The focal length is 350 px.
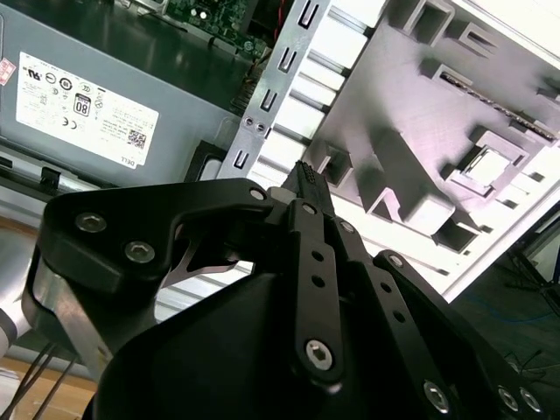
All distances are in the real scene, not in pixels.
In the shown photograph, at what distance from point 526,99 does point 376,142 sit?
14.6 cm

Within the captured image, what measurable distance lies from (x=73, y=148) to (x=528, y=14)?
377 mm

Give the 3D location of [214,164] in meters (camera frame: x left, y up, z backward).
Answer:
(0.038, 0.025, -0.203)

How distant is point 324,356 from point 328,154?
28.2cm

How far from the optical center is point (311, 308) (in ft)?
0.250

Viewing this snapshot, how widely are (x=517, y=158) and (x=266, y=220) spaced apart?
354 millimetres

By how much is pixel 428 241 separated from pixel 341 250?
1.200 feet

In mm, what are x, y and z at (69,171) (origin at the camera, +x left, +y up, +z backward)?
(132, 22, -217)

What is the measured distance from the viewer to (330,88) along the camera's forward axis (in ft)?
1.125

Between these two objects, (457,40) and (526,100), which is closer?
(457,40)

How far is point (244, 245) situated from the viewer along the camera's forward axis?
4.64 inches

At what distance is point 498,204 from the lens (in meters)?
0.407

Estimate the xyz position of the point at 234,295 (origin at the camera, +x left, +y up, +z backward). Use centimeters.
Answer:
(1.0, -2.0, -8.0)

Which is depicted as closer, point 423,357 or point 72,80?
point 423,357

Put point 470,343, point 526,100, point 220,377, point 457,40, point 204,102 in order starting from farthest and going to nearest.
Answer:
1. point 526,100
2. point 457,40
3. point 204,102
4. point 470,343
5. point 220,377

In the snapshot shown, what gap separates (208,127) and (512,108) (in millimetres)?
309

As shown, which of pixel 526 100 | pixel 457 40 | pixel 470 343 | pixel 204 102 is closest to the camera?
pixel 470 343

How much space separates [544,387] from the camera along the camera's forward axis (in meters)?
2.066

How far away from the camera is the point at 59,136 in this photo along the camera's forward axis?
20.9 cm

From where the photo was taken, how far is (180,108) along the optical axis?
198mm

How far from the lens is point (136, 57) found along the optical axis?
19.9cm

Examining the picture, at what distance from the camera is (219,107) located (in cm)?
19.7
